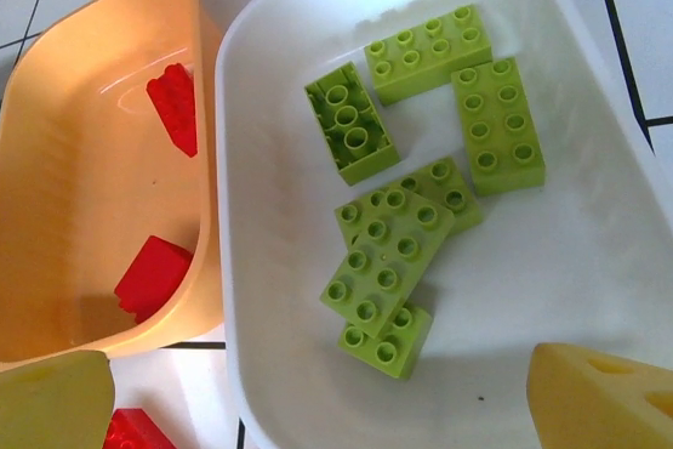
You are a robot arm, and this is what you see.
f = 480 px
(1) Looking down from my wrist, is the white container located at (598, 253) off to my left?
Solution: no
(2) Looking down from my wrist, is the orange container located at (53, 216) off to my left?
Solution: yes
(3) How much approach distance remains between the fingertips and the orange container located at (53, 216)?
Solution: 22.1 centimetres.
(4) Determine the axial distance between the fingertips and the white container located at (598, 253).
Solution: 10.3 centimetres forward.
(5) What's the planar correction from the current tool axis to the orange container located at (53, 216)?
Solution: 17.8 centimetres left and 8.7 centimetres down.
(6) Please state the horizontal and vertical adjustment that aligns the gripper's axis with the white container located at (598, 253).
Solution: 12.2 centimetres right and 4.0 centimetres down.
